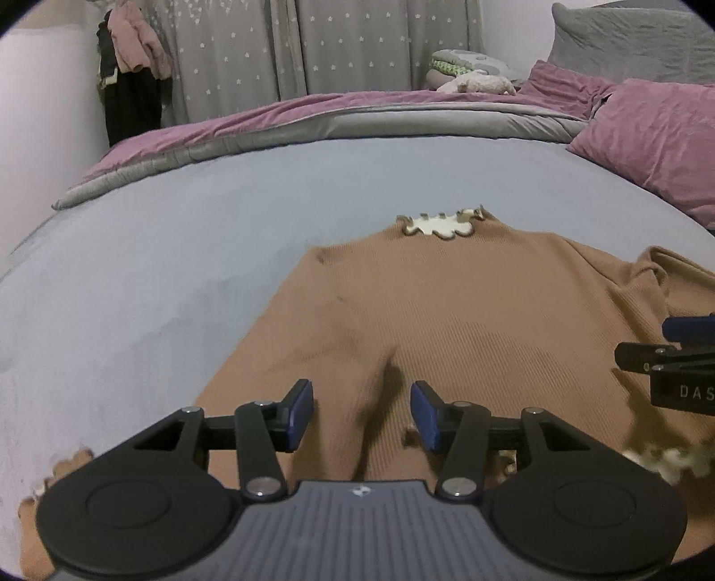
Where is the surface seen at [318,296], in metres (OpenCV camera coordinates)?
(-0.029, -0.008, 0.232)

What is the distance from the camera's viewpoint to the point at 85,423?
0.18 m

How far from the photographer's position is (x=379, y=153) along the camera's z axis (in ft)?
2.13

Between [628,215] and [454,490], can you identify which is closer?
[454,490]

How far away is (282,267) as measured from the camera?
1.055ft

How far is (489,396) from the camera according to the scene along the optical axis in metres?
0.18

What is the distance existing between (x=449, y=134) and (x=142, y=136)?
1239 mm

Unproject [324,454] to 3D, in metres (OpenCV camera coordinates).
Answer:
(-0.016, 0.066, 0.140)

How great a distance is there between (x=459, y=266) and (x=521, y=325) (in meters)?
0.09

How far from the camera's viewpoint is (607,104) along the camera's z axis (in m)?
0.59

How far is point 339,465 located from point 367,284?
0.542 ft

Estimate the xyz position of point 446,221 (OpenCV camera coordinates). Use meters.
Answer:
(0.097, -0.097, 0.355)

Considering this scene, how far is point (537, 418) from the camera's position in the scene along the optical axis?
0.09 m

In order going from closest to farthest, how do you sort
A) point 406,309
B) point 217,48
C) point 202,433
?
point 202,433 < point 406,309 < point 217,48

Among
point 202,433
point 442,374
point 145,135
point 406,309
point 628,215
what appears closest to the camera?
point 202,433

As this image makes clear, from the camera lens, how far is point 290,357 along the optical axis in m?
0.20

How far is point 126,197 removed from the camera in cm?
67.1

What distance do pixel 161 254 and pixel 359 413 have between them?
36.8 centimetres

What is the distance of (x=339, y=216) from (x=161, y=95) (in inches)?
91.53

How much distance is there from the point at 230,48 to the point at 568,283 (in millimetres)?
2379

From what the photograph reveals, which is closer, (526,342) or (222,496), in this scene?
(222,496)

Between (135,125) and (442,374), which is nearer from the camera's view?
(442,374)

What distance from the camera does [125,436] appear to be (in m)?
0.18
